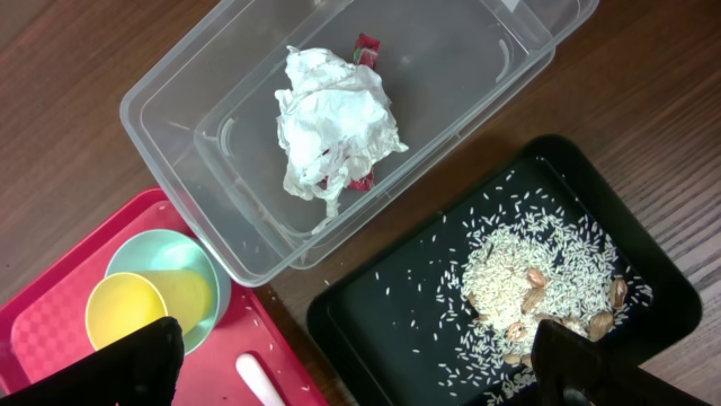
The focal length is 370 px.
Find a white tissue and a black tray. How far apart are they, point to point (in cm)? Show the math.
White tissue: pixel (336, 120), depth ≈ 31.2 cm
Black tray: pixel (391, 376), depth ≈ 34.5 cm
Difference across the image ≈ 24.0 cm
Depth difference = 34.5 - 31.2 = 3.3 cm
Distance = √(difference across the image² + depth difference²) = √(24.0² + 3.3²) = 24.2 cm
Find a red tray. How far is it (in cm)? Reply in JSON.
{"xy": [43, 338], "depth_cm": 40.2}
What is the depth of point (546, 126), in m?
0.333
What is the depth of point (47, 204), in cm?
41.1
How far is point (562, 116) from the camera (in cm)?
33.1
